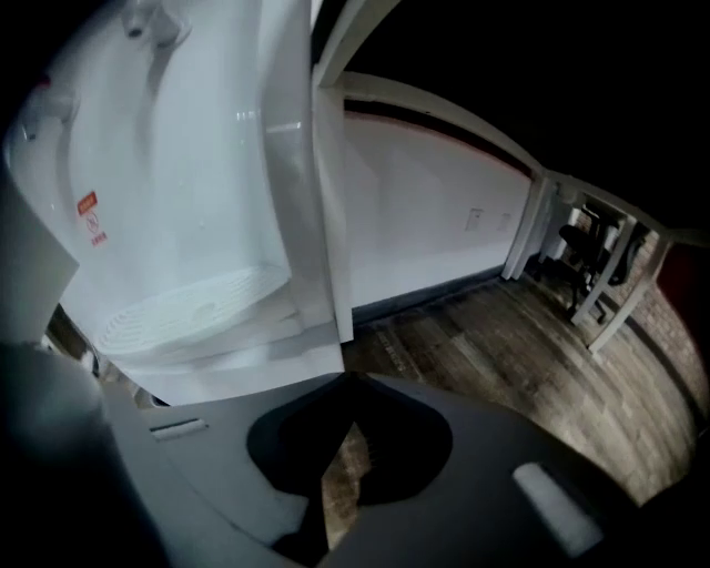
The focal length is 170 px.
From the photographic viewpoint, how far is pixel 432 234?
0.52 m

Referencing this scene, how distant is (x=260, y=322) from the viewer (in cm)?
12.2

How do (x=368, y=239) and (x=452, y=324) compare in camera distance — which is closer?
(x=368, y=239)

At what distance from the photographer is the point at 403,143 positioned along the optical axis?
0.33 meters

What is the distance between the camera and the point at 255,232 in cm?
12.2

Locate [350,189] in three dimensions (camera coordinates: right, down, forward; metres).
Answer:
(-0.014, -0.227, 0.361)

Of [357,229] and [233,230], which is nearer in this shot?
[233,230]

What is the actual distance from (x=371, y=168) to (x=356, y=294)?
0.37 m

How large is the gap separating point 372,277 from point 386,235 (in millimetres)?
143

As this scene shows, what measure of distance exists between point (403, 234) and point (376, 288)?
20.2 centimetres

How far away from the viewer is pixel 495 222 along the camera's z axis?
59.4cm

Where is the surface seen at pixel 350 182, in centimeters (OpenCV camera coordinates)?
(-1.4, -24.0, 35.2)

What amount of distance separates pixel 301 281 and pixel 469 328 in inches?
27.73

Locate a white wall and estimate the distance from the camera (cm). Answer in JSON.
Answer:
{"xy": [422, 211], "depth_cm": 45.7}

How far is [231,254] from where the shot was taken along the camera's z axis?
12.3 centimetres

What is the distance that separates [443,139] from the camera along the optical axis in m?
0.34

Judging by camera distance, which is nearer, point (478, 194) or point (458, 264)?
point (478, 194)

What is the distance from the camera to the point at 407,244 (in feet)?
1.67
